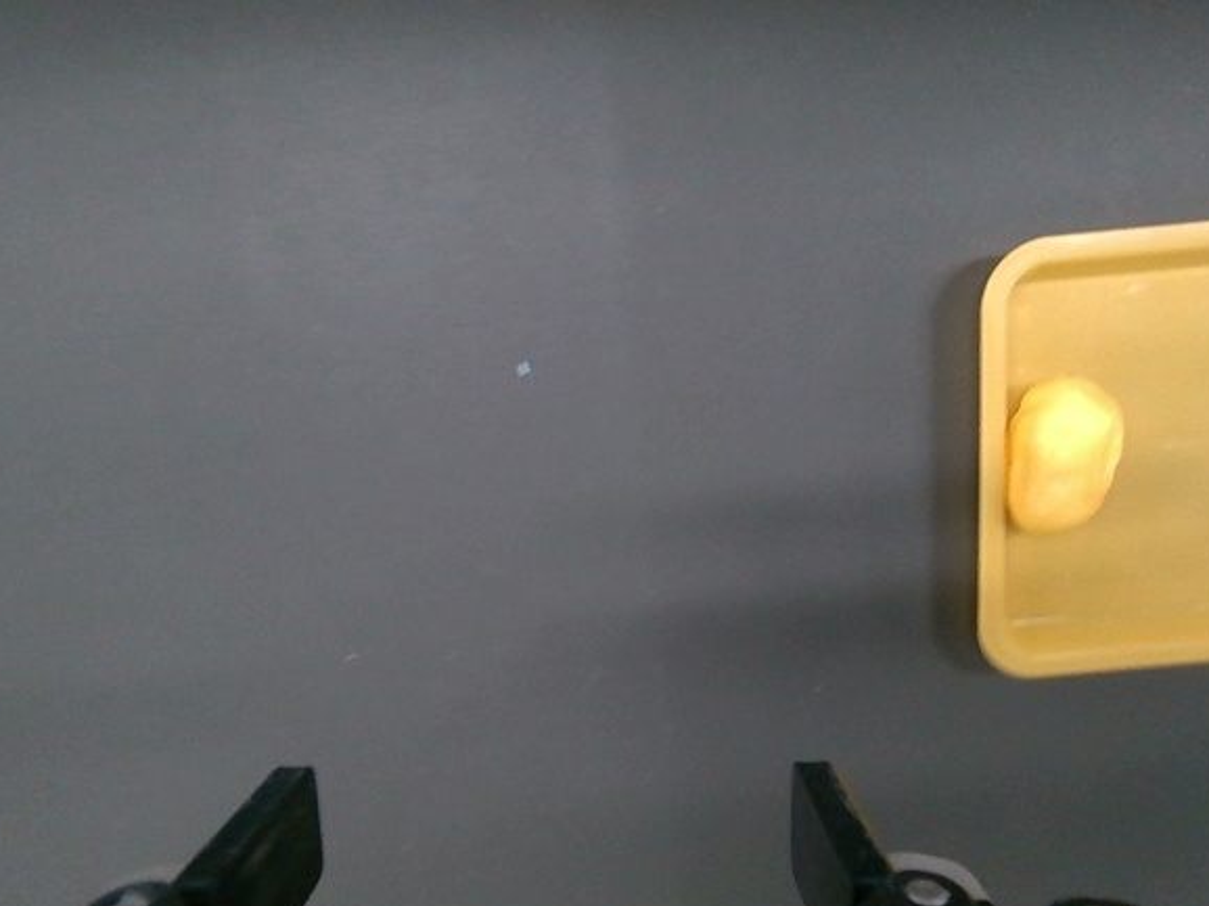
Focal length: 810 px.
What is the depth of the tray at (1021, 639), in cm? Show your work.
Physical span ≈ 26.8 cm
Edge pixels: (1124, 231), (1124, 668)
Span in the image = 668 - 231 = 437 px
Distance = focal length · physical span / span in the image = 810 · 26.8 / 437 = 49.7 cm
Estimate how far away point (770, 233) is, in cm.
47.4
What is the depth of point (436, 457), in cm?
50.2
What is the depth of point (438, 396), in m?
0.49
